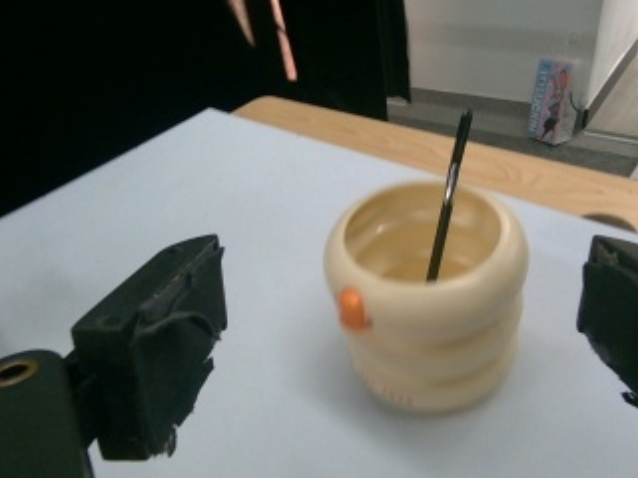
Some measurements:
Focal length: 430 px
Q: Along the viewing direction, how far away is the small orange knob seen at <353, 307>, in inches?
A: 7.7
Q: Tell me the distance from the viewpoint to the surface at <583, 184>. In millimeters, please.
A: 379
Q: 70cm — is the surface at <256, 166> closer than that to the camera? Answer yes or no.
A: Yes
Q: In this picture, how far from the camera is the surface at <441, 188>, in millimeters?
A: 236
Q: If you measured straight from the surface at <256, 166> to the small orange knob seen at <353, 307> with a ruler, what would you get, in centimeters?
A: 33.0
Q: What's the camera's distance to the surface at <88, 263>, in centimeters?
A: 42.1
